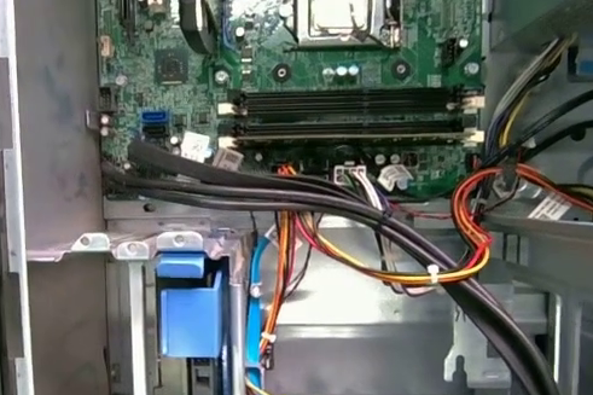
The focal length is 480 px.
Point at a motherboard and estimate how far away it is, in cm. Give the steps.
Pixel: (318, 57)
Opposite edges: (99, 68), (481, 68)
Span in pixels = 481 - 99 = 382 px
Physical span ≈ 24.3 cm
Distance from the camera = focal length · physical span / span in pixels = 480 · 24.3 / 382 = 30.5 cm
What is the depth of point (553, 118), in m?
0.279
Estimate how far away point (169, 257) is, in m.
0.178
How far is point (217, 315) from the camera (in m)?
0.180
